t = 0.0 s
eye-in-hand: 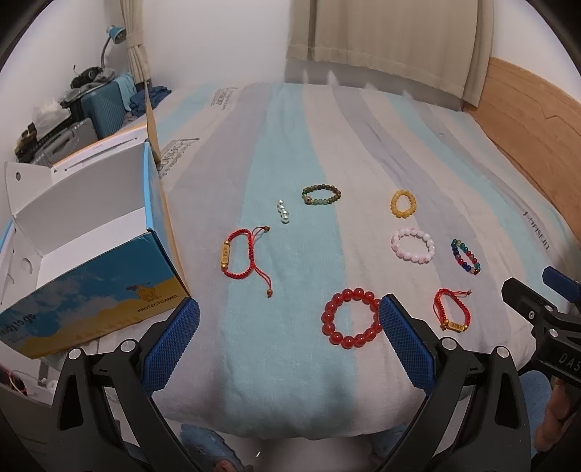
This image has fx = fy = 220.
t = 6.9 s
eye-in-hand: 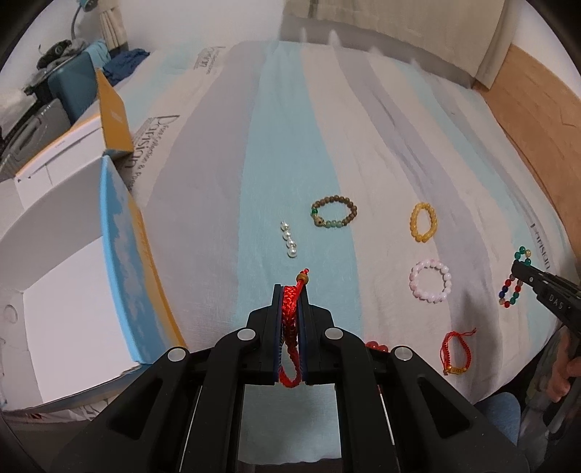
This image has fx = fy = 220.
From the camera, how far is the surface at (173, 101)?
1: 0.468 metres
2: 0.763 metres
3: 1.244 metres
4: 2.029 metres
1
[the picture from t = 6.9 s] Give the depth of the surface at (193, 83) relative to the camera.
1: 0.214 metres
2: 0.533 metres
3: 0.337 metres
2
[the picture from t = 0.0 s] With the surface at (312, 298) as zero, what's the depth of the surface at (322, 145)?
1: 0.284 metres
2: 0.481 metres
1
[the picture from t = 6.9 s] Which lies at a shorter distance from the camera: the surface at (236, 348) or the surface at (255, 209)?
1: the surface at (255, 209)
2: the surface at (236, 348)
2
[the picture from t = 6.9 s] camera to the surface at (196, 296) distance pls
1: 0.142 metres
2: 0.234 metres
2
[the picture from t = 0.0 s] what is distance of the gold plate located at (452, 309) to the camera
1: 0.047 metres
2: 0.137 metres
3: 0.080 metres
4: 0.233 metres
4
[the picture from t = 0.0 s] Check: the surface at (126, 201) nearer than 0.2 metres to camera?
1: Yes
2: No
2
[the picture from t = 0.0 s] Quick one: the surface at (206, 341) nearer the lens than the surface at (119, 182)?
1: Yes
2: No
1
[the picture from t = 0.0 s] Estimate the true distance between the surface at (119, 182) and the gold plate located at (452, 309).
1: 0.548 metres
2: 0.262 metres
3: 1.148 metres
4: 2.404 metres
1
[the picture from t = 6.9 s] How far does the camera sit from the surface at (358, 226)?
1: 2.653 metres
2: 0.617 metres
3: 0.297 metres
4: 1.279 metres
3
